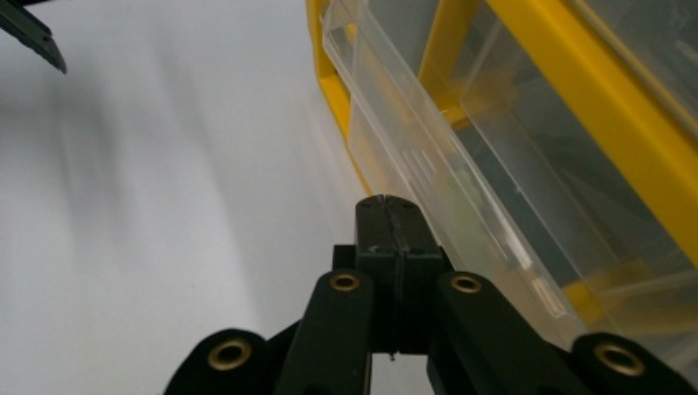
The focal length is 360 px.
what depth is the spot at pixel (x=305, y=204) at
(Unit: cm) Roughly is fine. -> 30 centimetres.
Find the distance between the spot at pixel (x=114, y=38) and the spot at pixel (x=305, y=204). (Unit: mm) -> 270 millimetres.
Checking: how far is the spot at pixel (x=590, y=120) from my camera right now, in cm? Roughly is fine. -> 9 centimetres.
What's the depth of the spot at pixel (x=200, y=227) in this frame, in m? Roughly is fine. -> 0.29 metres.
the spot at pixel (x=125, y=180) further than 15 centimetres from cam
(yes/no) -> Yes.
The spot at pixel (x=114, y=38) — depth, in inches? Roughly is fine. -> 14 inches.
